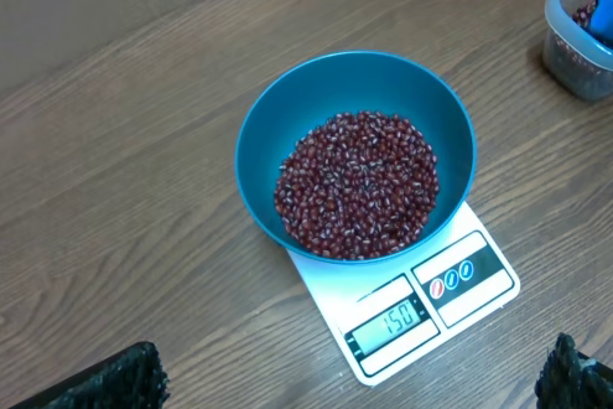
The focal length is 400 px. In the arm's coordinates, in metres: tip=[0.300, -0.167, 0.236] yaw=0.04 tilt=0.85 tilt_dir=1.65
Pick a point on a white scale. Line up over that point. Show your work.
White scale: at (398, 304)
Where the gripper would land: (373, 382)
Offset right in the image ~ 0.020 m
Offset up in the image ~ 0.058 m
Image right, in the arm's axes = (cos(yaw), sin(yaw)) = (cos(0.04), sin(0.04)) = (0.999, 0.040)
Image up, in the arm's axes = (-sin(yaw), cos(yaw)) = (-0.040, 0.999)
Move = offset right * image right + offset up * image up = 0.020 * (0.999, 0.040) + 0.058 * (-0.040, 0.999) = (0.018, 0.059) m
New position = tip + move = (0.300, -0.167) + (0.018, 0.059) = (0.318, -0.108) m
Distance to move = sqrt(0.018**2 + 0.059**2) = 0.062 m
Lined up before the move (within 0.02 m)? 0.062 >= 0.02, so no
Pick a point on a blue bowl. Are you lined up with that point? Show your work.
Blue bowl: at (353, 81)
Where the gripper would land: (373, 382)
Offset right in the image ~ -0.013 m
Offset up in the image ~ 0.227 m
Image right, in the arm's axes = (cos(yaw), sin(yaw)) = (cos(0.04), sin(0.04)) = (0.999, 0.040)
Image up, in the arm's axes = (-sin(yaw), cos(yaw)) = (-0.040, 0.999)
Move = offset right * image right + offset up * image up = -0.013 * (0.999, 0.040) + 0.227 * (-0.040, 0.999) = (-0.022, 0.226) m
New position = tip + move = (0.300, -0.167) + (-0.022, 0.226) = (0.278, 0.059) m
Distance to move = sqrt((-0.022)**2 + 0.226**2) = 0.227 m
Lined up (within 0.02 m)? 0.227 >= 0.02, so no
